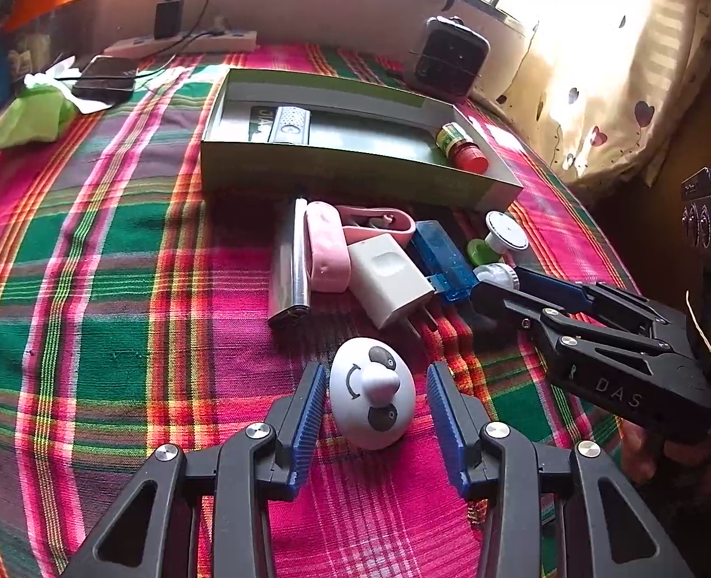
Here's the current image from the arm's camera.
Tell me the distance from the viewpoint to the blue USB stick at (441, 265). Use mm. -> Approximately 169 mm.
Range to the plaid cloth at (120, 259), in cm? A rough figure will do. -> I'd estimate 13 cm.
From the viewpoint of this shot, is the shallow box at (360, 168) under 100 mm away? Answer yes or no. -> No
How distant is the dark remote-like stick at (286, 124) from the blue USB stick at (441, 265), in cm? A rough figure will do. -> Around 14 cm, point to point.
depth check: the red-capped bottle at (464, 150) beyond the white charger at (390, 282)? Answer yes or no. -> Yes
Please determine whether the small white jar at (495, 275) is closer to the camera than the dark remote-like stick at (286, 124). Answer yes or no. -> Yes
